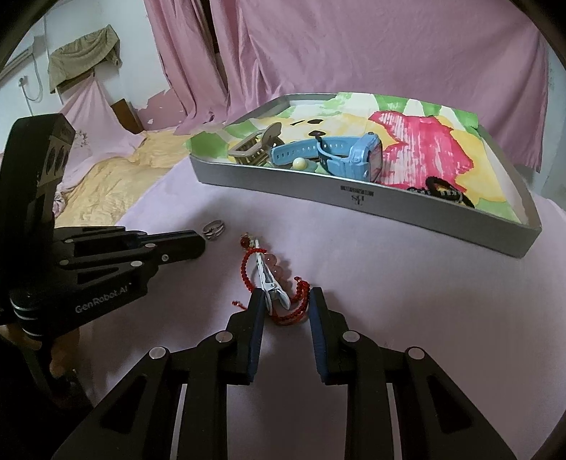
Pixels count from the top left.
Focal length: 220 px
Camera-to-pixel (185, 91) range, in centimetres? Round it. Answer: approx. 132 cm
Pixel (419, 245) is how far from the camera, in centimetres? Round it. Answer: approx. 13 cm
Please give distance of pixel (269, 270) from pixel (398, 107). (Unit: centimetres) Round it. Answer: approx. 32 cm
Estimate the real-world distance between pixel (249, 102) and pixel (419, 245). (Unit: centimetres) Round it. Answer: approx. 91 cm
Work out how far pixel (398, 107) is from the camera's viewpoint. (Unit: centimetres) Round it. Answer: approx. 27 cm
